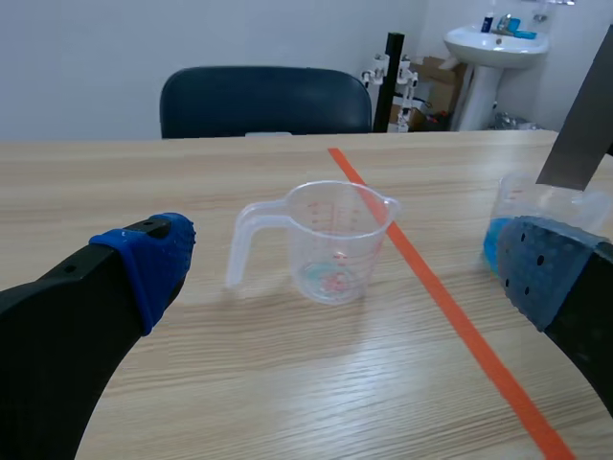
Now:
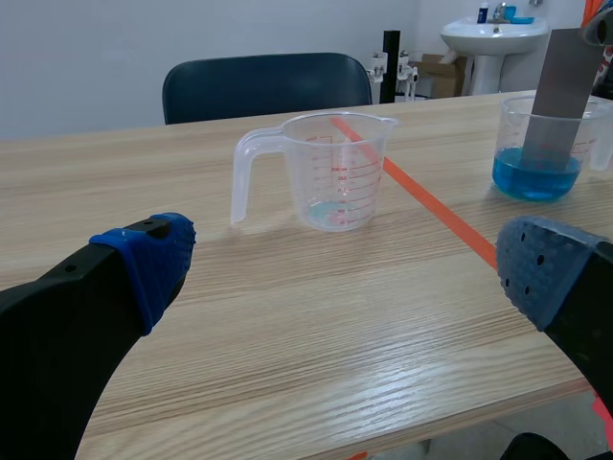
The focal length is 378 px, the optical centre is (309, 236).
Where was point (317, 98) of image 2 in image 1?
[317, 117]
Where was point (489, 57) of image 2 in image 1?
[489, 68]
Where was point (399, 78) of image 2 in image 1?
[399, 81]
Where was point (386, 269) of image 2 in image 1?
[375, 354]
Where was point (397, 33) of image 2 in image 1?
[402, 36]
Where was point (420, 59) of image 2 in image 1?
[420, 62]
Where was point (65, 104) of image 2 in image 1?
[53, 79]
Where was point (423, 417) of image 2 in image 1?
out of view
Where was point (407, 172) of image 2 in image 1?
[402, 229]
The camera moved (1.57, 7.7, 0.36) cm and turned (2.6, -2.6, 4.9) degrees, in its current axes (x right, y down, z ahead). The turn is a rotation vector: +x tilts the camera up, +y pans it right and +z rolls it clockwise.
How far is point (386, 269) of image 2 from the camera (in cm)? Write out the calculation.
Match in image 1: (375, 354)
Lens distortion: small
Without the rotation = (375, 354) rotated by (-2.6, 2.6, -4.9) degrees = (405, 367)
Disparity in y = 367 - 269 = 98 px
Pixels from centre = 367 - 236 = 131 px
Depth = (focal length × move down - pixels from centre × move ahead) / disparity = (378 × 7.7 - 131 × 0.36) / 98 = (2910.6 - 47.16) / 98 = 2863.44 / 98 = 29.2 cm
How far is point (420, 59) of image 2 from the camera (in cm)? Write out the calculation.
Match in image 1: (420, 62)
Lens distortion: small
Without the rotation = (420, 62) rotated by (-2.6, 2.6, -4.9) degrees = (422, 71)
Disparity in y = 71 - 59 = 12 px
Pixels from centre = 71 - 236 = -165 px
Depth = (focal length × move down - pixels from centre × move ahead) / disparity = (378 × 7.7 - (-165) × 0.36) / 12 = (2910.6 - (-59.4)) / 12 = 2970 / 12 = 247.5 cm
